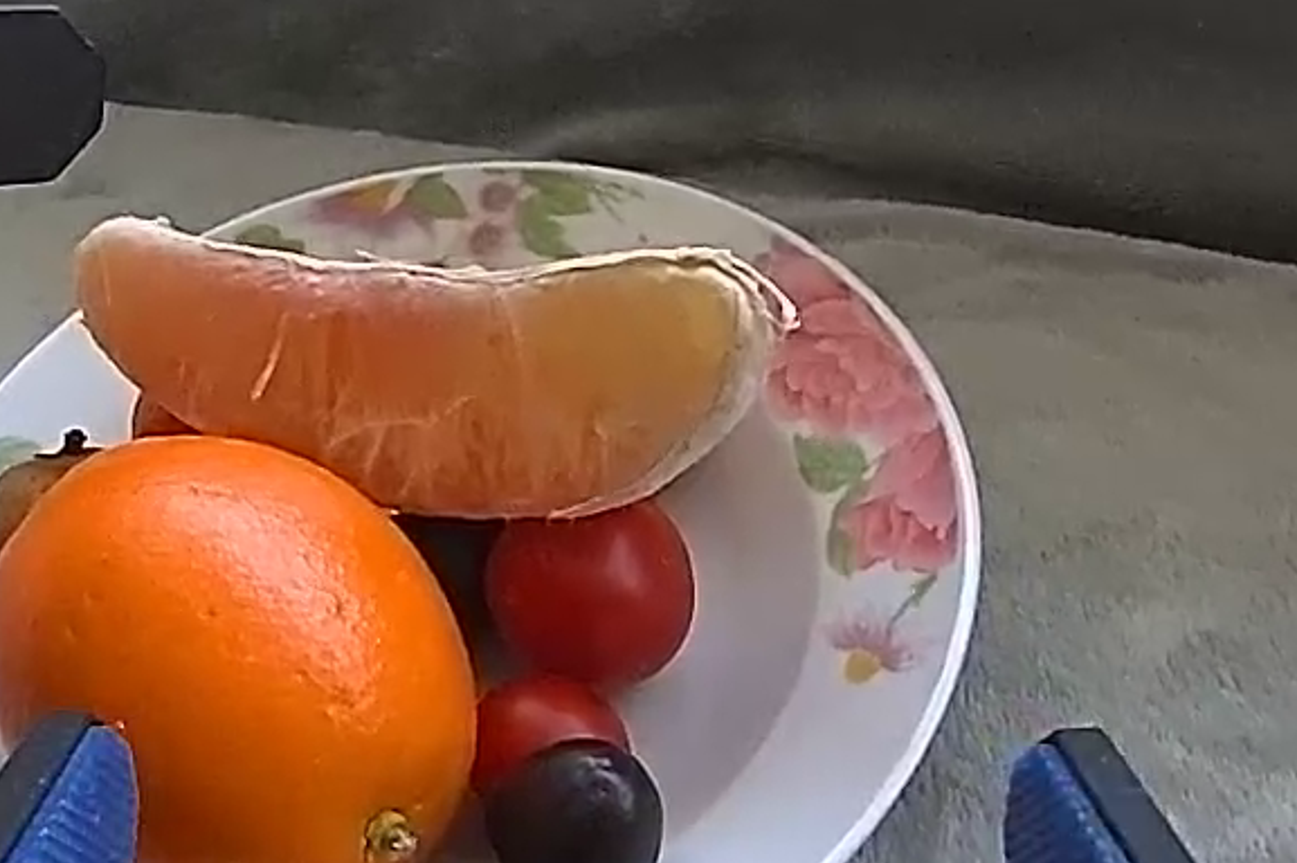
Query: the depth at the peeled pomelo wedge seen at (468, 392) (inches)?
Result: 7.6 inches
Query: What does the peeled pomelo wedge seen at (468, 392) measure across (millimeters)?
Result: 36 millimeters
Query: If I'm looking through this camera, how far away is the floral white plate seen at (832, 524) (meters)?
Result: 0.215 meters
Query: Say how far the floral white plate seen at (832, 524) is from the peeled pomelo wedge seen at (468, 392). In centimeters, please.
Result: 6.3 centimeters
